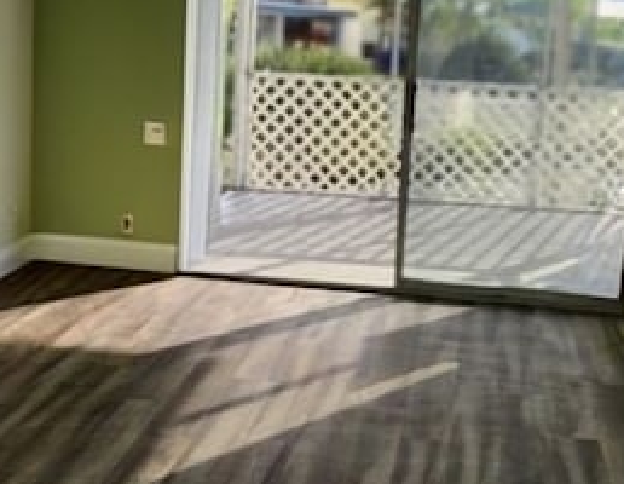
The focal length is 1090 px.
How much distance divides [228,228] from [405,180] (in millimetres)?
1914

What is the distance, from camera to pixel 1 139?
5493 mm

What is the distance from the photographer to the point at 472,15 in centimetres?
554

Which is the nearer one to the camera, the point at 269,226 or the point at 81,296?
the point at 81,296

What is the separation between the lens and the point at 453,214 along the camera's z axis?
5.79 m

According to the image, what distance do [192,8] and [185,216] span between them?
1102 mm

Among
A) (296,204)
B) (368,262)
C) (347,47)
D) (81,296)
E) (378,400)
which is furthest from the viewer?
(347,47)

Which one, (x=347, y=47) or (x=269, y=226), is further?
(x=347, y=47)

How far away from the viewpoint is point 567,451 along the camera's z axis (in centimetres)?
381

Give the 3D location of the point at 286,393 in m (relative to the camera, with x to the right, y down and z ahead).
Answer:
(-0.10, 0.59, 4.22)

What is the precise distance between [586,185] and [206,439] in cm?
282

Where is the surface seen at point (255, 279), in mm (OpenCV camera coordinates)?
(-307, 203, 5888)

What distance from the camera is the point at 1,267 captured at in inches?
221

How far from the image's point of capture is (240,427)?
152 inches

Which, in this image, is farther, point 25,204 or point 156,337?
point 25,204

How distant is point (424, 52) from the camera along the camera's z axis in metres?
5.60

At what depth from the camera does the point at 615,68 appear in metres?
5.51

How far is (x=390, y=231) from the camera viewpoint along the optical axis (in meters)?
7.49

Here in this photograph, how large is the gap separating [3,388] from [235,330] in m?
1.21

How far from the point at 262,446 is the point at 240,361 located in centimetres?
89

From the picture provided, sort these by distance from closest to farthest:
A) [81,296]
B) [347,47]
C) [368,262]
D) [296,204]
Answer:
1. [81,296]
2. [368,262]
3. [296,204]
4. [347,47]

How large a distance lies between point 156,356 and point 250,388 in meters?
0.52

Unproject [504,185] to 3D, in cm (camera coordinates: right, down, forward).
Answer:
(101, -30, 575)
